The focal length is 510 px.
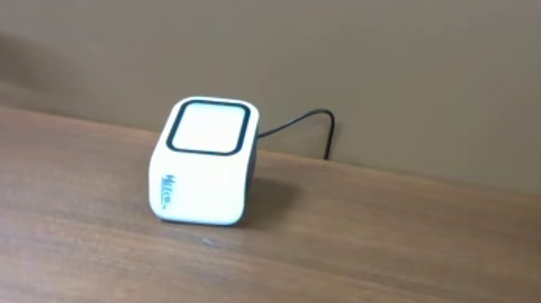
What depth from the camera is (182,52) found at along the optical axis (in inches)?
25.74

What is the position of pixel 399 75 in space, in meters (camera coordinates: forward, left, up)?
(0.574, -0.149, 0.087)

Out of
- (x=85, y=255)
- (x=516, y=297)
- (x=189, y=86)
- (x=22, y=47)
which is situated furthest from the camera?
(x=22, y=47)

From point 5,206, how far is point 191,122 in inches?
7.46

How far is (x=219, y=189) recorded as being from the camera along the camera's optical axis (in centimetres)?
47.7

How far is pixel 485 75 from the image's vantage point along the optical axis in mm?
542

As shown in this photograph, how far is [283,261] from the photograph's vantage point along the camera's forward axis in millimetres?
438

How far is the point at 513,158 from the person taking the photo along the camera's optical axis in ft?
1.850

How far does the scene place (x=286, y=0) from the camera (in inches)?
23.09

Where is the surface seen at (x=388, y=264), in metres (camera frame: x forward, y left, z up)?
(0.434, -0.105, -0.100)

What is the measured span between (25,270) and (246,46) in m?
0.339

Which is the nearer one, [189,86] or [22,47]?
[189,86]

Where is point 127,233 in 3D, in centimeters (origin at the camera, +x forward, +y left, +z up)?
(47.4, 12.6, -7.5)

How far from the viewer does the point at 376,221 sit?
50.4 centimetres

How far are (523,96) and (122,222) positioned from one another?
1.437ft

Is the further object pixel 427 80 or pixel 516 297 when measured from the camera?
pixel 427 80

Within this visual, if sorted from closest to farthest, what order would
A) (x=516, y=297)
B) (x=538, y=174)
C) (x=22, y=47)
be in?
1. (x=516, y=297)
2. (x=538, y=174)
3. (x=22, y=47)

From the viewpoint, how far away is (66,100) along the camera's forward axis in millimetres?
736

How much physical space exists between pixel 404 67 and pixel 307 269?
0.890 feet

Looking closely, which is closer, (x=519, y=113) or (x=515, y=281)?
(x=515, y=281)

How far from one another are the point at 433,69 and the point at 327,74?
4.86 inches

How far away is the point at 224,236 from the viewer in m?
0.471

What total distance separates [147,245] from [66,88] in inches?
14.11
